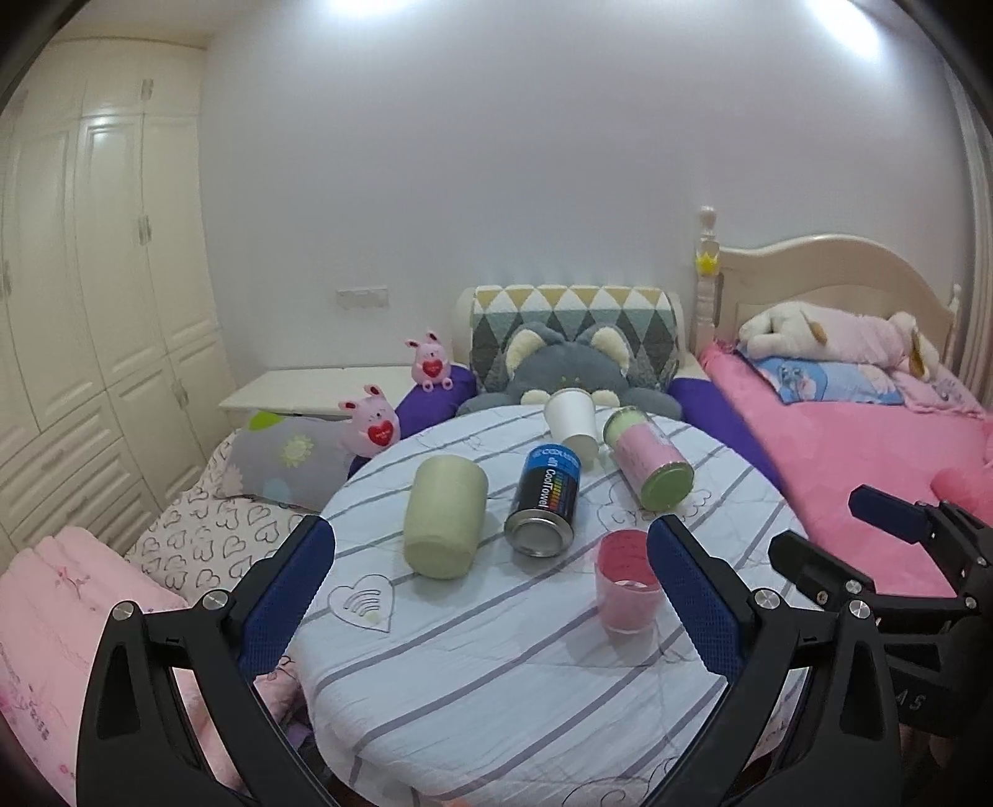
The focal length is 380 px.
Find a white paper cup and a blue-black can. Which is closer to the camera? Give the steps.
White paper cup: pixel (570, 413), depth ≈ 48.0 cm
Blue-black can: pixel (539, 522), depth ≈ 32.0 cm
Depths: 32.0 < 48.0
Closer: blue-black can
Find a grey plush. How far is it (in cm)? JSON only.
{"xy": [560, 365], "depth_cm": 103.1}
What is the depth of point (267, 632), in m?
0.06
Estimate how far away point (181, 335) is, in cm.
139.8
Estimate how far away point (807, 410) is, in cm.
77.5
